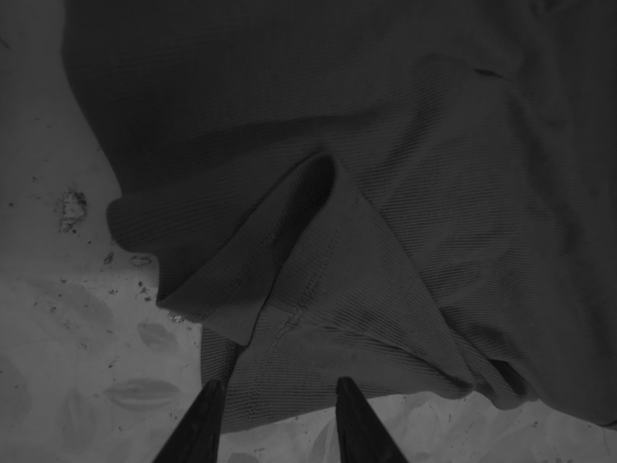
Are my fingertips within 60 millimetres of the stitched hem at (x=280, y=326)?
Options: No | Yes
Yes
